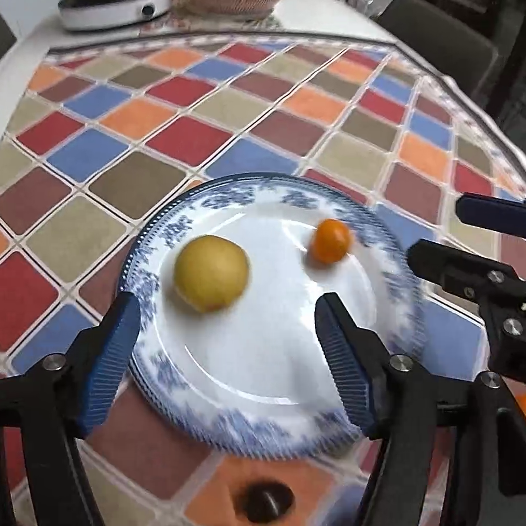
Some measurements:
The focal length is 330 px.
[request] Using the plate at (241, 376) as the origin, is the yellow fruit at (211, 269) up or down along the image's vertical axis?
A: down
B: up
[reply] B
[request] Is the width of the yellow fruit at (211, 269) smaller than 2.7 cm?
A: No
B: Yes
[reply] A
